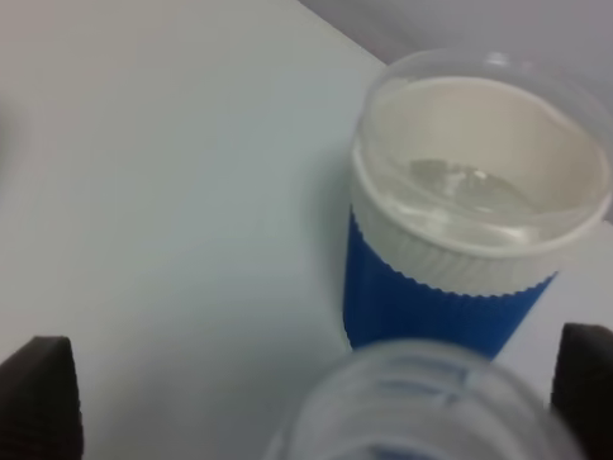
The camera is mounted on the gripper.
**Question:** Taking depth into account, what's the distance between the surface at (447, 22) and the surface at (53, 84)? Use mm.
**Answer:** 214 millimeters

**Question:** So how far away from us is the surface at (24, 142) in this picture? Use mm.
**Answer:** 365 millimeters

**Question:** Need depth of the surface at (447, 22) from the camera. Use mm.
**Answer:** 419 millimeters

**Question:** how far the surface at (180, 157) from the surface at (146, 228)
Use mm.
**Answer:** 51 millimeters

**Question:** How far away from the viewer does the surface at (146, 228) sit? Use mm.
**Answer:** 332 millimeters

